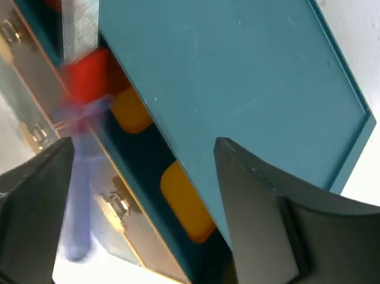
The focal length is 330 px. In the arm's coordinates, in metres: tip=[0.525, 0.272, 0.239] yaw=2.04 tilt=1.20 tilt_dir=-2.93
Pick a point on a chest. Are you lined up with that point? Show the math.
Chest: pixel (225, 19)
Going straight down, the gripper lands at: (120, 151)
Offset right in the image ≈ 0.081 m
Offset up in the image ≈ 0.097 m
Image right, in the arm's axes = (cos(yaw), sin(yaw)) = (cos(2.04), sin(2.04)) = (-0.452, 0.892)
Image up, in the arm's axes = (-sin(yaw), cos(yaw)) = (-0.892, -0.452)
Move = offset right × image right + offset up × image up = 0.081 × (-0.452, 0.892) + 0.097 × (-0.892, -0.452) = (-0.123, 0.028) m
Goal = tip + move = (0.525, 0.272) + (-0.123, 0.028) = (0.402, 0.300) m
Distance to move = √((-0.123)² + 0.028²) = 0.126 m
Lined up (within 0.02 m)? 0.126 ≥ 0.02, so no
